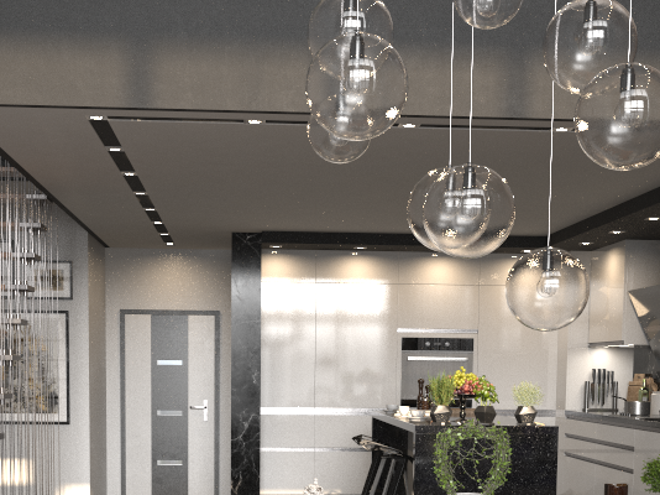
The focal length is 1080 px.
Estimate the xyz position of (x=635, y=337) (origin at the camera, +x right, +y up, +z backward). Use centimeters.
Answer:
(247, -72, -880)

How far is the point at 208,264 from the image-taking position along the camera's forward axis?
10824mm

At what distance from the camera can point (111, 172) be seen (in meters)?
6.70

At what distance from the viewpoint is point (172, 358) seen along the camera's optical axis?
10669 millimetres

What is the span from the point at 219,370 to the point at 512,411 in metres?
2.91

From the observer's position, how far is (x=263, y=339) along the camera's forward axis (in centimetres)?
972

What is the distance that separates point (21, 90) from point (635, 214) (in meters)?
4.27

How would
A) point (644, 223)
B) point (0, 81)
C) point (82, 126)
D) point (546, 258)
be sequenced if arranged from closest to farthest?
1. point (546, 258)
2. point (0, 81)
3. point (82, 126)
4. point (644, 223)

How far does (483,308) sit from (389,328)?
34.4 inches

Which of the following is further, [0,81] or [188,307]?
[188,307]

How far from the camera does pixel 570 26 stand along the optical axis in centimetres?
288

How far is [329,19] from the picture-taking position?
2.82 m

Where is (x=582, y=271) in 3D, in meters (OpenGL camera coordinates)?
(0.71, -0.07, -3.11)

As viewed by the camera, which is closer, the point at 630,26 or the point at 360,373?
the point at 630,26

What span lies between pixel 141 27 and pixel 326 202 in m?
2.86

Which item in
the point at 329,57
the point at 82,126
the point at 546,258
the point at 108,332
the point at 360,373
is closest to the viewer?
the point at 329,57

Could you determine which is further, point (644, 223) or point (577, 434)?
point (577, 434)

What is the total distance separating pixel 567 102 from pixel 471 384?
2.18 m

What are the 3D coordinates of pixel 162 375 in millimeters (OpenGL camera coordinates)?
(-1655, -1245, -10644)

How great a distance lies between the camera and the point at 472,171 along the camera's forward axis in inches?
111

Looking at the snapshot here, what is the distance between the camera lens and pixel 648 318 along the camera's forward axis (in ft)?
28.2

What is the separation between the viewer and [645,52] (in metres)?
5.29

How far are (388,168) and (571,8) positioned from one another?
361 centimetres
